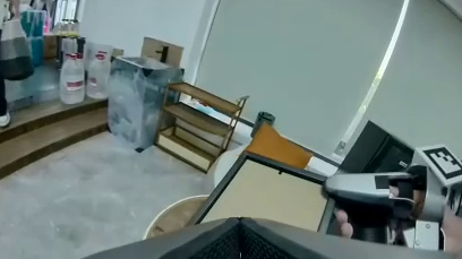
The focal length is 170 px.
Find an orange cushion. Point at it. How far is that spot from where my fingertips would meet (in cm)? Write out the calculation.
Where the fingertips would meet: at (247, 213), depth ≈ 11.0 cm
Orange cushion: at (267, 144), depth ≈ 144.1 cm
Ahead = object depth - fingertip depth = 144.1 - 11.0 = 133.1 cm
Right of the fingertips ≈ 26.5 cm
Down from the fingertips ≈ 2.3 cm
Total distance = √(ahead² + right² + down²) = √(133.1² + 26.5² + 2.3²) = 135.7 cm
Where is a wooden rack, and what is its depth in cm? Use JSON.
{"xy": [196, 137], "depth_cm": 180.2}
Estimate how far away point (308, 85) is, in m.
1.513
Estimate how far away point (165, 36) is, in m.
1.578
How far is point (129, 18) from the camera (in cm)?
162.9
